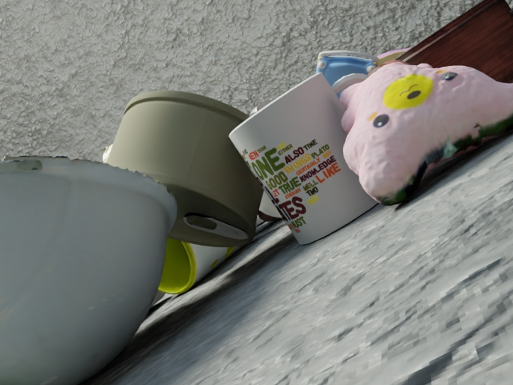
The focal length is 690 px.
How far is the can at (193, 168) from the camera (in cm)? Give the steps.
Opposite edges: (106, 163), (245, 163)
Actual size ≈ 10.9 cm
Size in pixels = 245 - 106 = 139 px
Depth = focal length · actual size / size in pixels = 690 · 10.9 / 139 = 54.1 cm
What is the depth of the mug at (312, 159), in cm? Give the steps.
Opposite edges: (272, 100), (351, 221)
Actual size ≈ 9.7 cm
Size in pixels = √((351 - 272)² + (221 - 100)²) = 145 px
Depth = focal length · actual size / size in pixels = 690 · 9.7 / 145 = 46.2 cm
